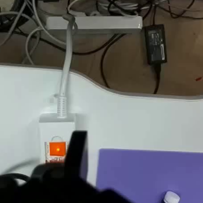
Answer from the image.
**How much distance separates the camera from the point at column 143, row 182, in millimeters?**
500 mm.

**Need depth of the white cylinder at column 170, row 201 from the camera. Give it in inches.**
Close to 19.3 in.

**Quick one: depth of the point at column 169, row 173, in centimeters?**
Roughly 49.9 cm.

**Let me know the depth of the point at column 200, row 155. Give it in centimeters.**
The depth is 49.3 cm.

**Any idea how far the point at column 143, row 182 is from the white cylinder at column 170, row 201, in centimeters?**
approx 5.0 cm

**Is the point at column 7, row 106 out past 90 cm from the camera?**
no

